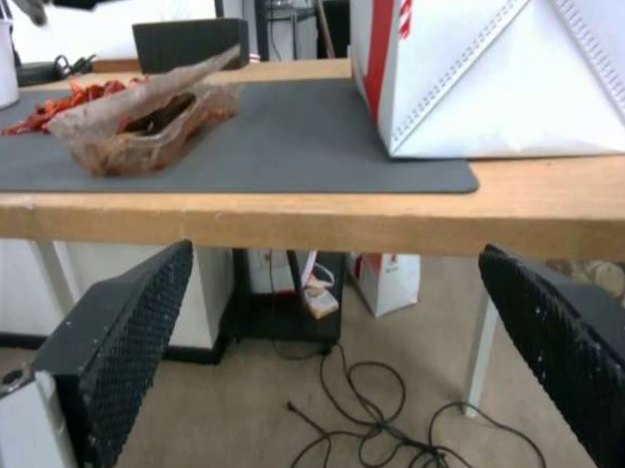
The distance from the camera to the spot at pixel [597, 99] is 26.8 centimeters.
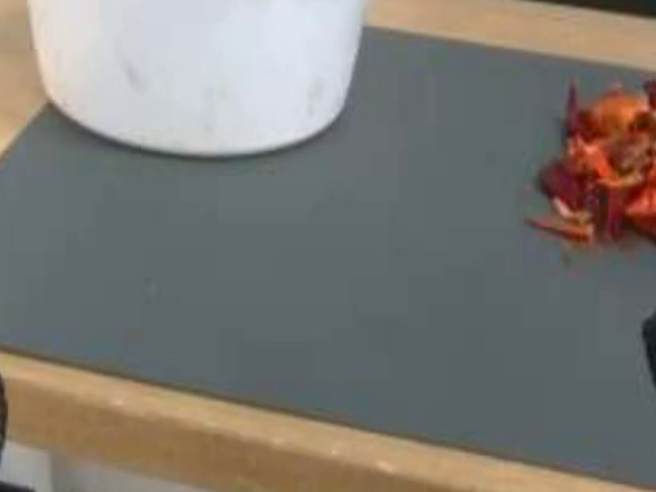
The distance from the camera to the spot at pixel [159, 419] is 26.1 centimeters.
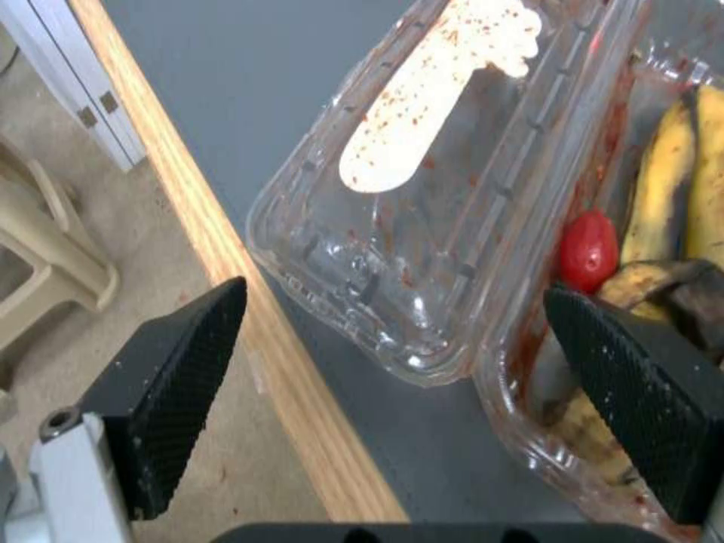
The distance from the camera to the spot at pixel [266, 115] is 19.3 centimeters.
